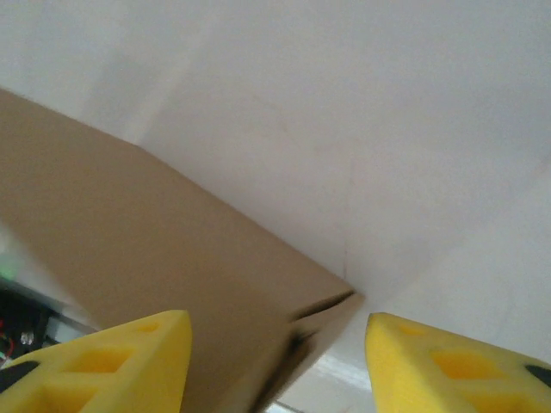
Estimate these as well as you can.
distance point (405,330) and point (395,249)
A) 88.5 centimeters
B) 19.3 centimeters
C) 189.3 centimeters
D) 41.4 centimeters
B
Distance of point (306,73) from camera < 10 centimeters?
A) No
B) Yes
A
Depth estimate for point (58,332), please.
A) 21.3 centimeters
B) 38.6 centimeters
B
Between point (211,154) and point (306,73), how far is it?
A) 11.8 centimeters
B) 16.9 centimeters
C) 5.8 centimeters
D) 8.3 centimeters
A
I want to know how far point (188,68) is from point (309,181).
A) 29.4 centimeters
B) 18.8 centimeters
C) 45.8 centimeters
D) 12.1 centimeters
B
